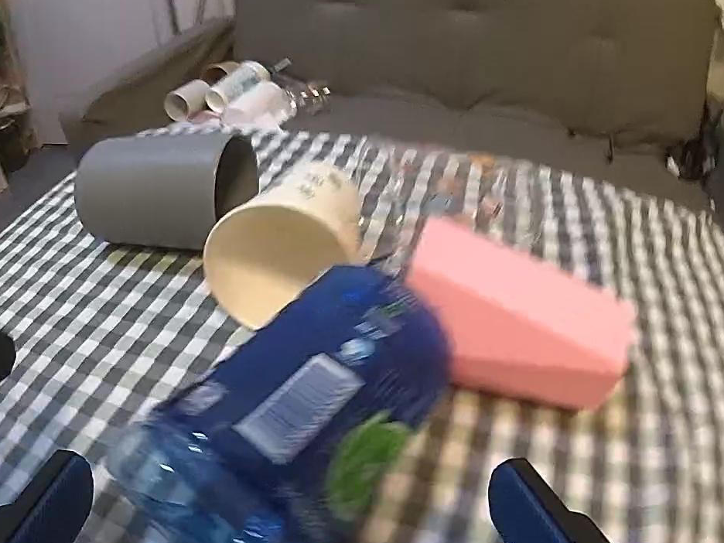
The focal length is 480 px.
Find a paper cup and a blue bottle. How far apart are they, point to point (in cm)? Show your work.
Paper cup: at (274, 244), depth ≈ 21.0 cm
Blue bottle: at (261, 464), depth ≈ 11.4 cm
Gap in the image plane ≈ 6.9 cm
Depth gap = 21.0 - 11.4 = 9.6 cm
Total distance = √(gap in the image plane² + depth gap²) = √(6.9² + 9.6²) = 11.8 cm
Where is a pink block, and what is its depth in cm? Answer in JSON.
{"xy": [531, 332], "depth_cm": 16.1}
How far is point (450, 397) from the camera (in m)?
0.198
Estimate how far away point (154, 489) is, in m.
0.118
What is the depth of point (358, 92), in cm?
101.9
